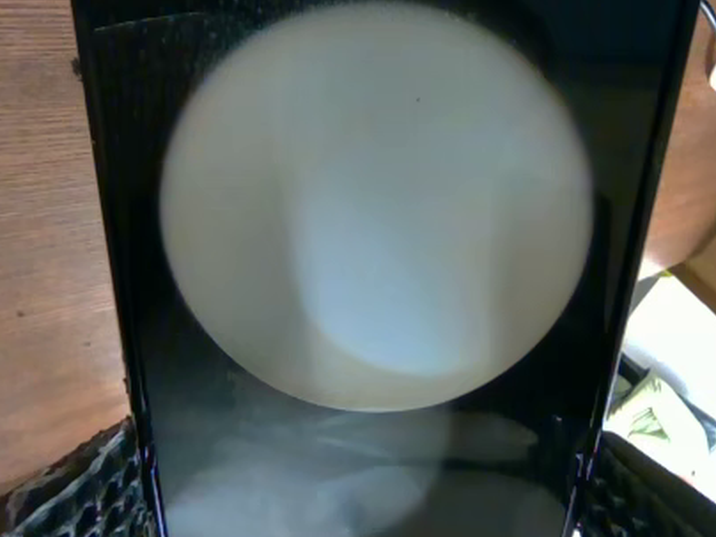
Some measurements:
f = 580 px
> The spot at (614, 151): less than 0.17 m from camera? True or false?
true
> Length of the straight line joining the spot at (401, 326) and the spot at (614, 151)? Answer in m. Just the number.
0.039
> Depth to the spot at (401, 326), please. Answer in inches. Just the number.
3.5
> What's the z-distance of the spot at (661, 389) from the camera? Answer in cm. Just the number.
211.1
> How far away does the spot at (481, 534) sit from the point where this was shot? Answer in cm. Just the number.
10.4
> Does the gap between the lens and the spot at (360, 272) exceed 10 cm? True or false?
false
